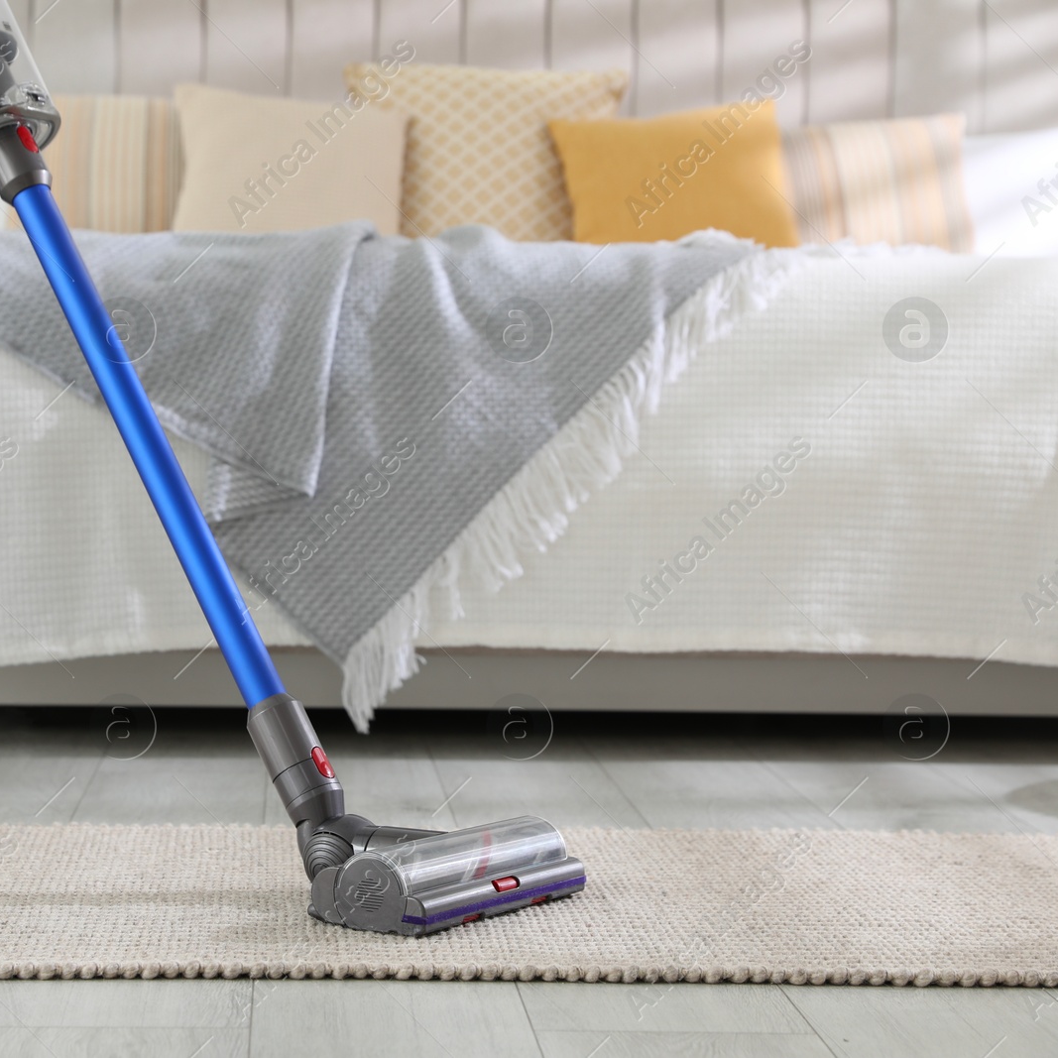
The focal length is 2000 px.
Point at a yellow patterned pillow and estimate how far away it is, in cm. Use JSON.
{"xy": [490, 143], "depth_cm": 394.2}
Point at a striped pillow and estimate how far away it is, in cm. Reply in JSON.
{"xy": [881, 181], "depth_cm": 394.8}
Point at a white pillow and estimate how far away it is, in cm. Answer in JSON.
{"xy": [286, 162], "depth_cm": 381.5}
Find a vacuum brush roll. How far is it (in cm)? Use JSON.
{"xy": [447, 880], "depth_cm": 202.7}
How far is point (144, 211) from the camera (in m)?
4.001
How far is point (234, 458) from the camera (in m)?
2.572
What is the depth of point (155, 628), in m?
2.590
